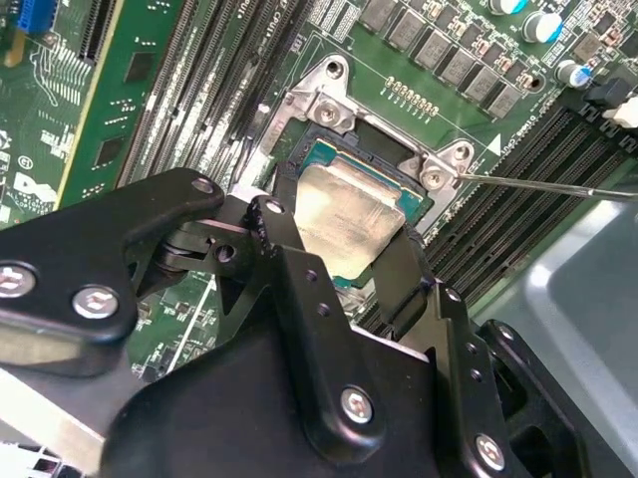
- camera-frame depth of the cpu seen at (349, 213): 142 mm
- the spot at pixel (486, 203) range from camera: 156 mm
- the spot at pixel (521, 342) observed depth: 111 mm
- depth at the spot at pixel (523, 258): 172 mm
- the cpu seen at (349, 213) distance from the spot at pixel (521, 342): 68 mm
